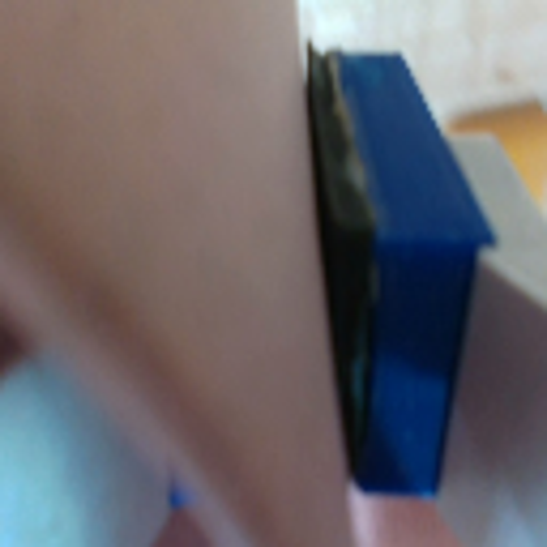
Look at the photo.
Prompt: Straight-line distance, the point at (339, 19) to the point at (519, 23) (cm)? No need to be exact.
Response: 8cm

Prompt: Check whether the distance from the camera to the point at (339, 19) is below 10cm.
Response: No

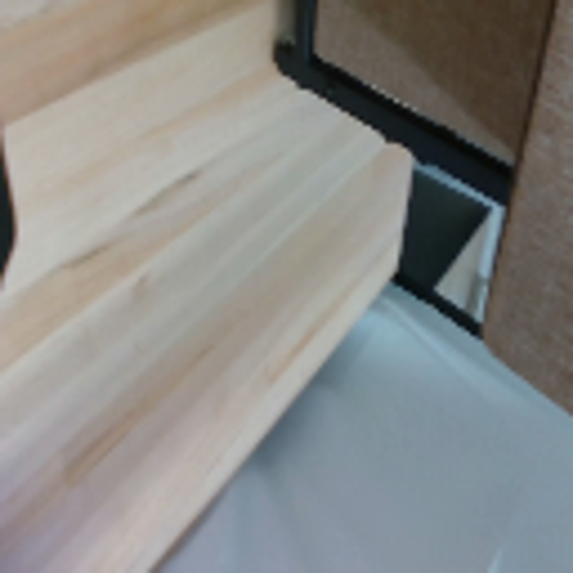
Prompt: Straight-line distance, the point at (436, 64) to the point at (463, 391) (cm)? No need to be exact.
Response: 45cm

Prompt: Check whether the distance from the camera to the point at (463, 391) is below 40cm.
Response: No

